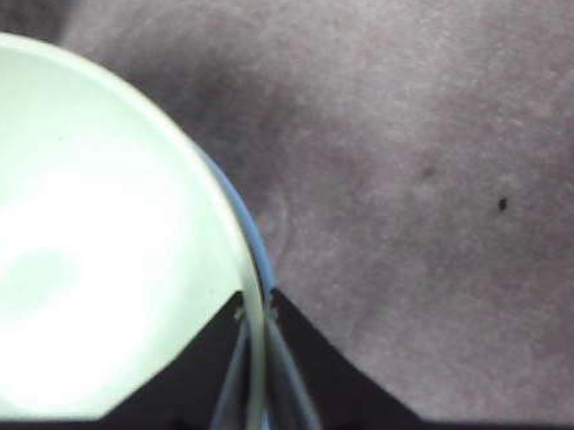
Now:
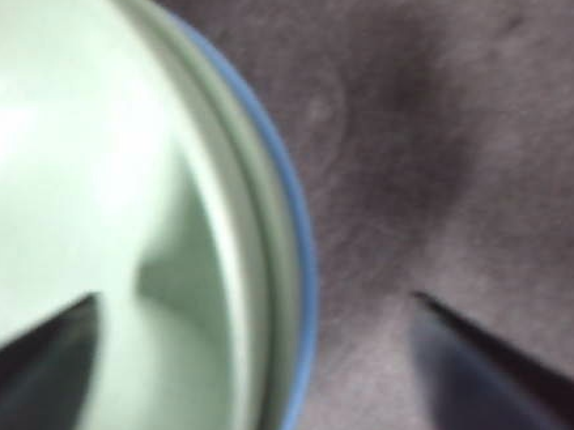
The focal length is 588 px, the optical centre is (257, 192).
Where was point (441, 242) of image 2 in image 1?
[357, 350]
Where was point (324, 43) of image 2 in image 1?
[274, 169]
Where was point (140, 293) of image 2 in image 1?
moved
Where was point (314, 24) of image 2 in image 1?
[267, 151]
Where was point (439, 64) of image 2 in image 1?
[367, 199]
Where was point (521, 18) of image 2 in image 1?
[433, 171]
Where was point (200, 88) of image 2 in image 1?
moved
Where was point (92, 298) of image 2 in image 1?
on the gripper
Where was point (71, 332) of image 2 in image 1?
on the gripper
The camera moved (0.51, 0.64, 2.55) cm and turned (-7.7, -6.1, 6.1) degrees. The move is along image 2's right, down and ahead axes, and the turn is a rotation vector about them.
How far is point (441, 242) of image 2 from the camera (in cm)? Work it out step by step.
Same point in image 1: (357, 350)
Lens distortion: small
Corrected for the turn = (357, 350) rotated by (7.7, 6.1, -6.1) degrees = (432, 256)
Shift in y = 256 - 242 = 14 px
Pixels from centre = 256 - 192 = 64 px
Depth = (focal length * move down - pixels from centre * move ahead) / shift = (588 * 0.64 - 64 * 2.55) / 14 = (376.32 - 163.2) / 14 = 213.12 / 14 = 15.2 cm
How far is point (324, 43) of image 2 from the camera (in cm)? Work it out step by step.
Same point in image 1: (274, 169)
Lens distortion: small
Corrected for the turn = (274, 169) rotated by (7.7, 6.1, -6.1) degrees = (331, 83)
Shift in y = 83 - 43 = 40 px
Pixels from centre = 83 - 192 = -109 px
Depth = (focal length * move down - pixels from centre * move ahead) / shift = (588 * 0.64 - (-109) * 2.55) / 40 = (376.32 - (-277.95)) / 40 = 654.27 / 40 = 16.4 cm
